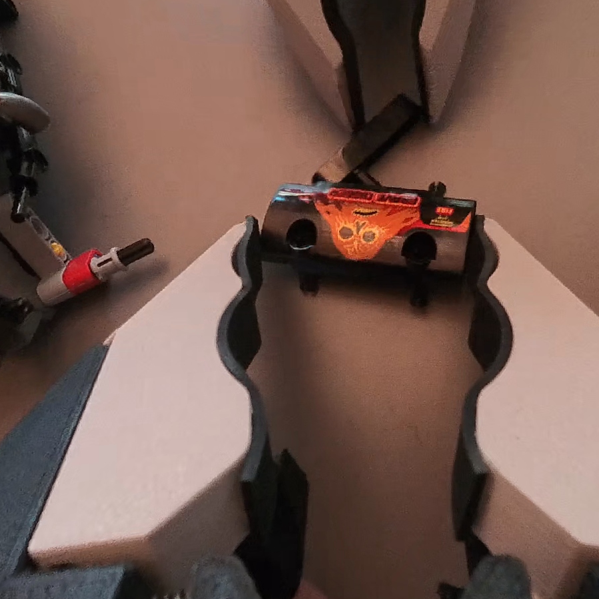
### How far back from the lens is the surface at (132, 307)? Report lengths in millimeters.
168 mm

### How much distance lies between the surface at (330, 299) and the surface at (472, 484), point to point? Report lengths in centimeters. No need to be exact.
9 cm

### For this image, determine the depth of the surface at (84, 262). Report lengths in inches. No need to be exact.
6 in

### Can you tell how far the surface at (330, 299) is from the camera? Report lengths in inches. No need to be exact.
6 in

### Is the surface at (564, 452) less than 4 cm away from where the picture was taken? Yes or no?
no

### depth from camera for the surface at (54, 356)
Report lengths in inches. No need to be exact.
7 in

